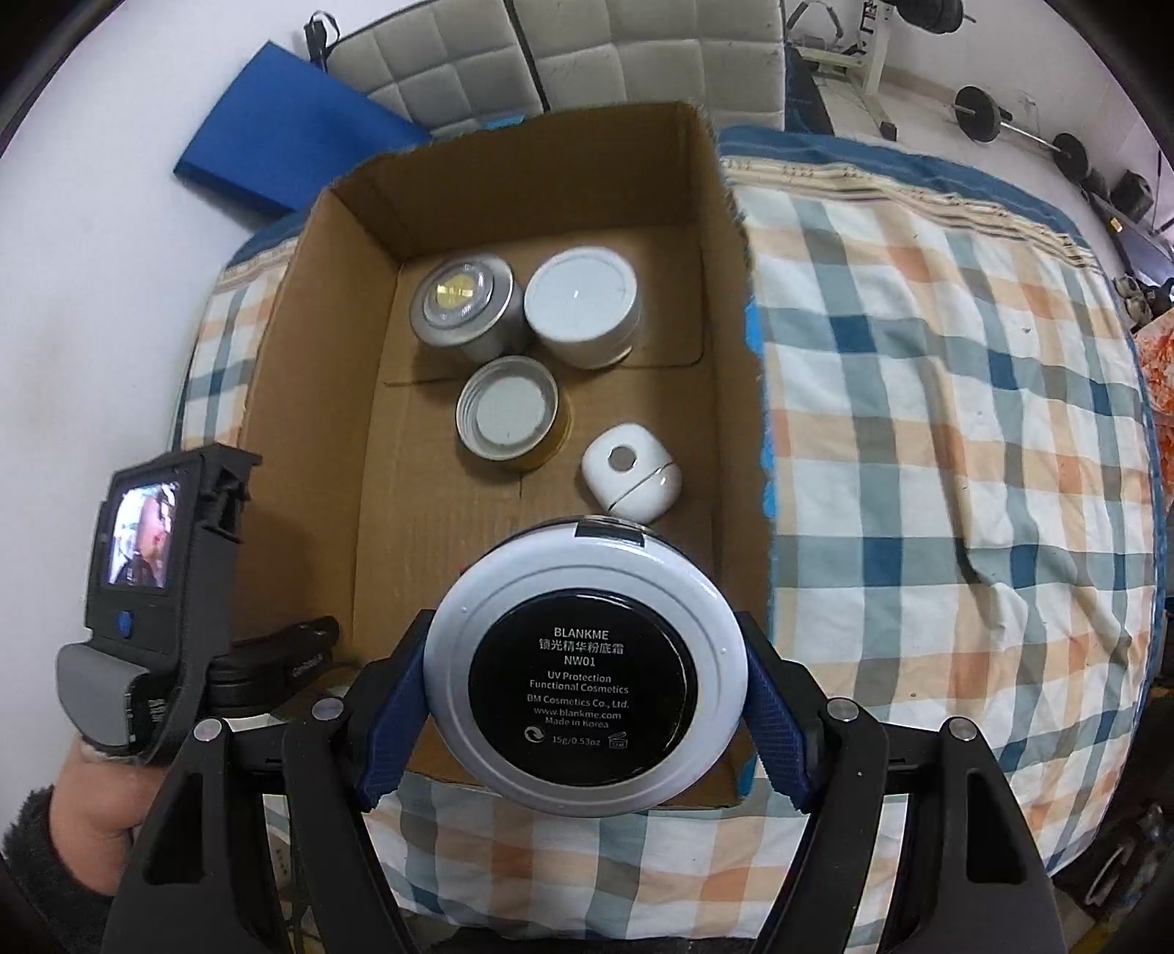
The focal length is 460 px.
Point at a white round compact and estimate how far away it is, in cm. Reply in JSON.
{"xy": [587, 675], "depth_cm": 9.0}
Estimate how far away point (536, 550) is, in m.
0.093
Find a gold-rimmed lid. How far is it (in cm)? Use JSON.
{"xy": [506, 407], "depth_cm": 25.5}
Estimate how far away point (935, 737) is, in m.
0.062
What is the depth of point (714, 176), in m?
0.170
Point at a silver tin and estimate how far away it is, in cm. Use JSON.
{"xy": [466, 308], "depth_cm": 23.5}
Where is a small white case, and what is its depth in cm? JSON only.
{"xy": [631, 473], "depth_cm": 23.4}
